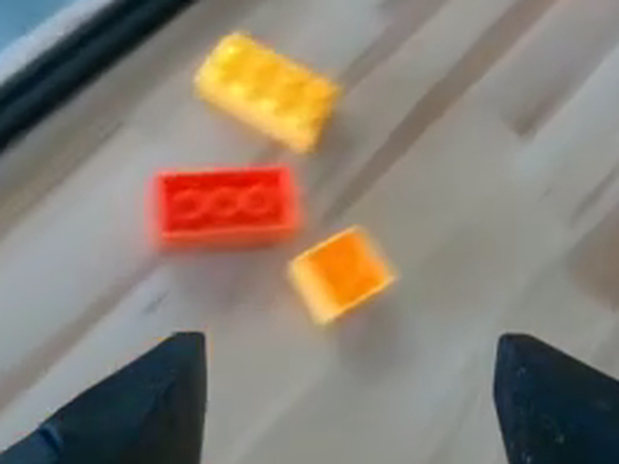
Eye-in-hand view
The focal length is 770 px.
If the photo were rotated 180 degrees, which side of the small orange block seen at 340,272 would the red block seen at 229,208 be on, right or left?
right
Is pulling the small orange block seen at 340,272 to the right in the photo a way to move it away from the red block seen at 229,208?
yes
